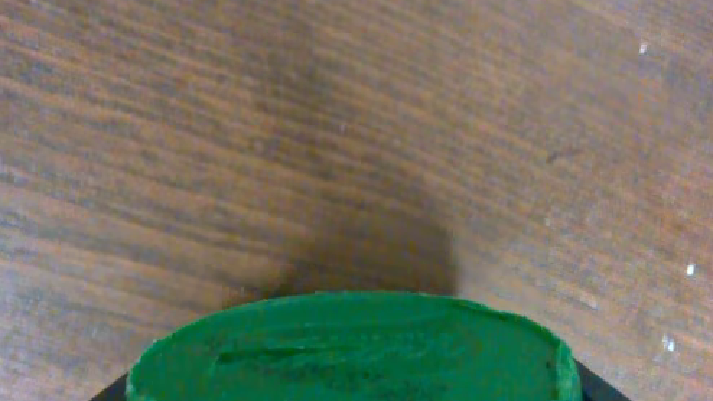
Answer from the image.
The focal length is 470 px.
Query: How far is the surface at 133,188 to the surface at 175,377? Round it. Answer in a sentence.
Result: A straight line from the surface at 133,188 to the surface at 175,377 would be 2 inches long.
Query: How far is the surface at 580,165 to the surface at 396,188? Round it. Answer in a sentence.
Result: A straight line from the surface at 580,165 to the surface at 396,188 would be 2 inches long.
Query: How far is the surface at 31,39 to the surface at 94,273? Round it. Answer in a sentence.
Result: A straight line from the surface at 31,39 to the surface at 94,273 would be 2 inches long.
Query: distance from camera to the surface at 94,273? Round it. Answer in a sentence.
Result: Along the camera's viewing axis, the surface at 94,273 is 4 inches out.
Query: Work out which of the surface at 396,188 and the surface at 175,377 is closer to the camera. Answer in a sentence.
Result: Depth-wise, of the surface at 396,188 and the surface at 175,377, the nearer is the surface at 175,377.
